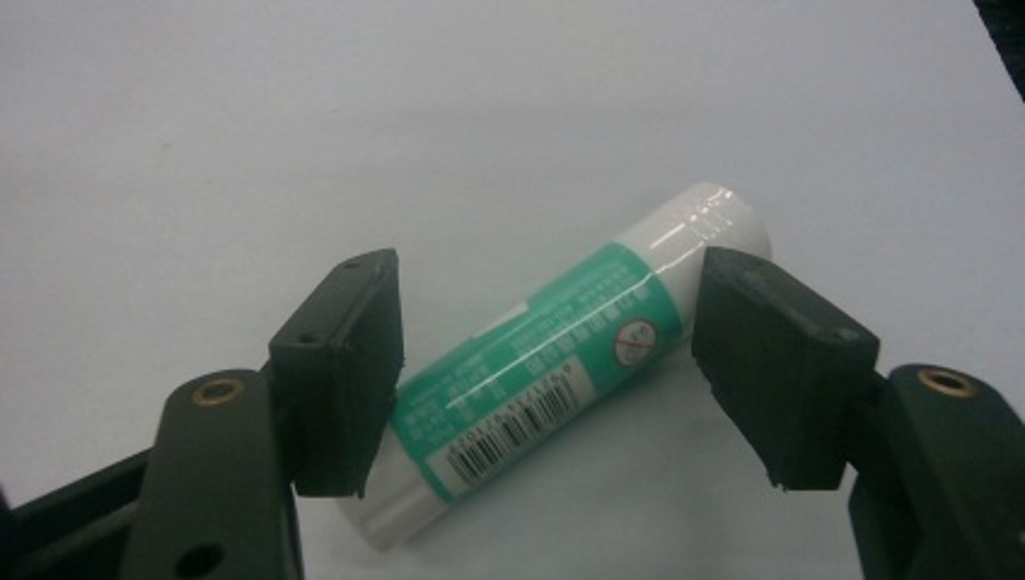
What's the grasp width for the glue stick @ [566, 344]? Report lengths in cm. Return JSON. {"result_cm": 2.5}
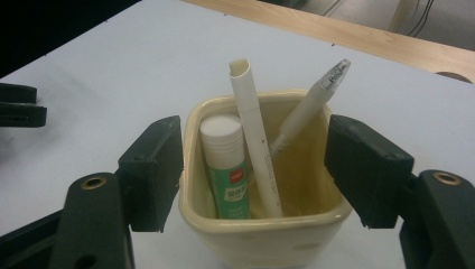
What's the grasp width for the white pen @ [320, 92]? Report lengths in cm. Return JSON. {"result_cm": 1.0}
